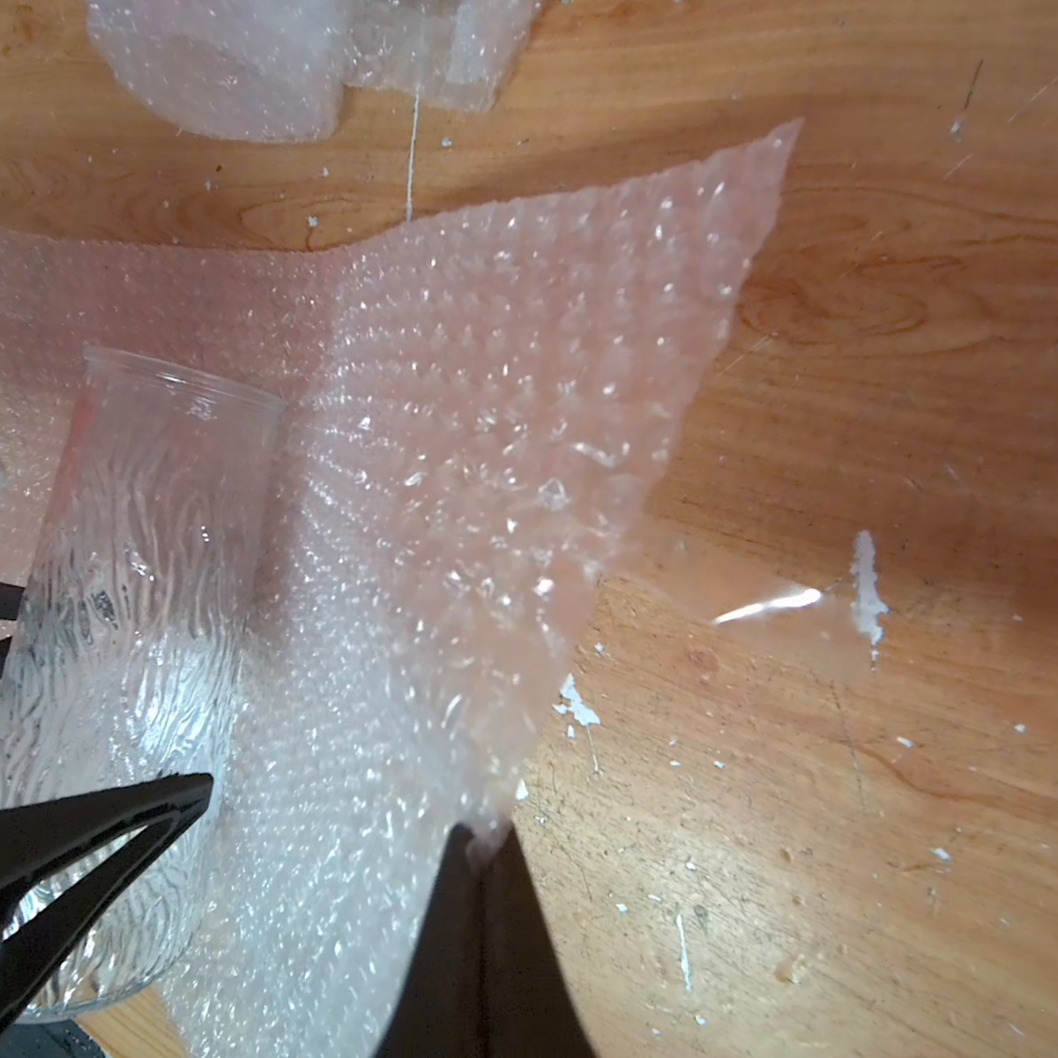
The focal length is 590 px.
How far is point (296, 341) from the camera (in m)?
0.24
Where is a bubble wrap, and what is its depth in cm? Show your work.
Pixel: (241, 68)
Opposite edges: (114, 70), (508, 70)
Size in pixels = 508 − 114 = 394 px
Actual size ≈ 13.9 cm
Distance from the camera = focal length × actual size / size in pixels = 590 × 13.9 / 394 = 20.8 cm
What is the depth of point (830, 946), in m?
0.17
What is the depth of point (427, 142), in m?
0.22
